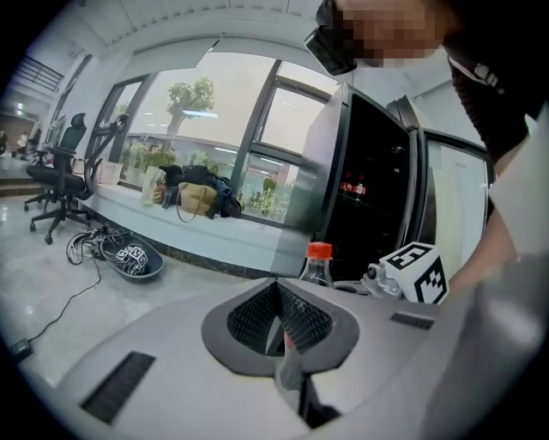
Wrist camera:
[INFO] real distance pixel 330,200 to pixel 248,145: 0.991 m.
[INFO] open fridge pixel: 377,198
